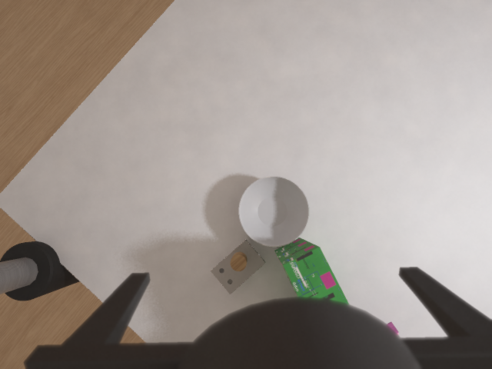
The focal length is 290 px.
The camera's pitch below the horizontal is 84 deg.
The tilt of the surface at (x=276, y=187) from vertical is 46 deg.
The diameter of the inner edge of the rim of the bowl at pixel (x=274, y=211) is 0.10 metres.
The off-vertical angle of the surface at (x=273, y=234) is 49 deg.
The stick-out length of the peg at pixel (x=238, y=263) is 0.03 metres.
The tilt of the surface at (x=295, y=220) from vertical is 47 deg.
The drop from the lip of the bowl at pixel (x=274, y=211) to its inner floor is 0.04 metres.
